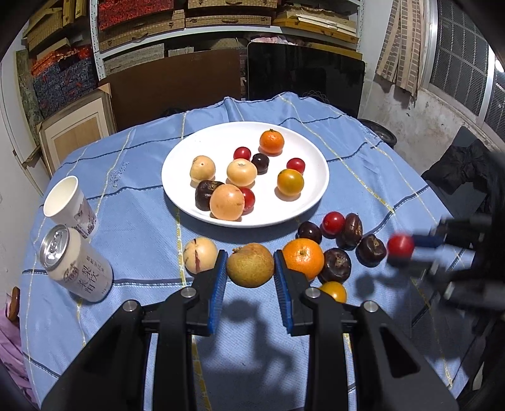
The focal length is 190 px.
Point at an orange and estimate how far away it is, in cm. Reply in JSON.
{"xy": [303, 258], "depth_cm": 17.8}
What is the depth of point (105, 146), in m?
0.395
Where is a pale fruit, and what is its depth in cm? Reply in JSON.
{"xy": [199, 254], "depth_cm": 18.7}
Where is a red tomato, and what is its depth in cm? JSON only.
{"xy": [332, 222], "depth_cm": 22.7}
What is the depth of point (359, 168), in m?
0.333
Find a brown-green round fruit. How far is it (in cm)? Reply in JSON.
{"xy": [250, 265], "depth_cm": 10.3}
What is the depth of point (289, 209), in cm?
25.6
